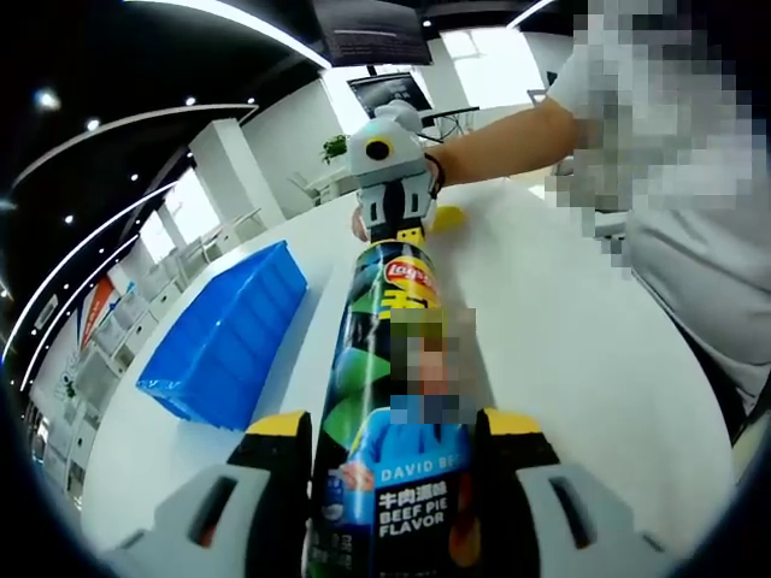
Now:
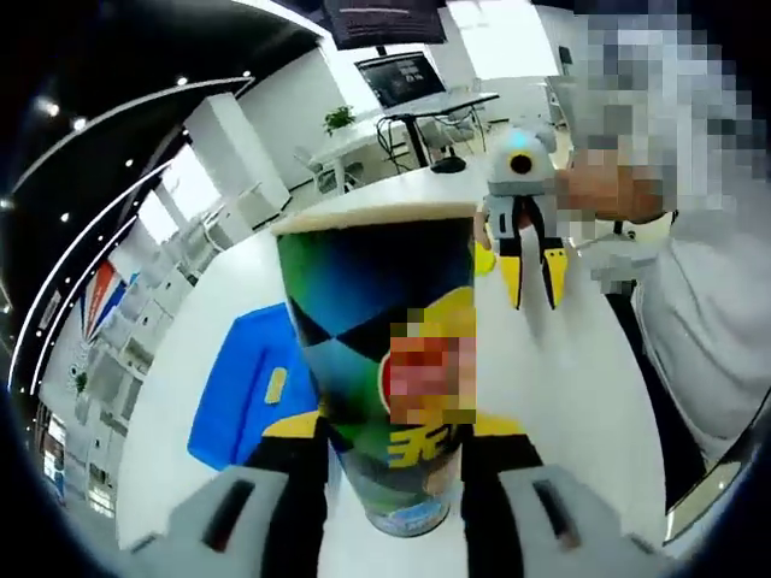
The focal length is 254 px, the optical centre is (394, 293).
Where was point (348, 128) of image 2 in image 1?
[345, 155]
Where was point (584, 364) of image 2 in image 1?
[562, 276]
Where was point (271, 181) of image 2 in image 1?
[270, 208]
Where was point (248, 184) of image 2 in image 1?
[247, 210]
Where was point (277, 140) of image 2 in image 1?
[277, 169]
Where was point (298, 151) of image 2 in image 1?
[295, 176]
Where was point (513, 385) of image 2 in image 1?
[480, 300]
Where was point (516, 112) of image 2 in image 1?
hidden
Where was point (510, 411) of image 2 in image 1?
[478, 323]
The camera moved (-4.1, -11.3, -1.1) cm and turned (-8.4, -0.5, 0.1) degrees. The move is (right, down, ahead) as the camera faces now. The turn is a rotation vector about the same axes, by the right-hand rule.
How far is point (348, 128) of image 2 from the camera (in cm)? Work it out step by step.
In image 1: (345, 155)
Lens distortion: too large to triangulate
Estimated depth ≈ 230.1 cm
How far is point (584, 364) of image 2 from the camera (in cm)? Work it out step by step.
In image 1: (562, 276)
Lens distortion: too large to triangulate
Estimated depth ≈ 19.4 cm
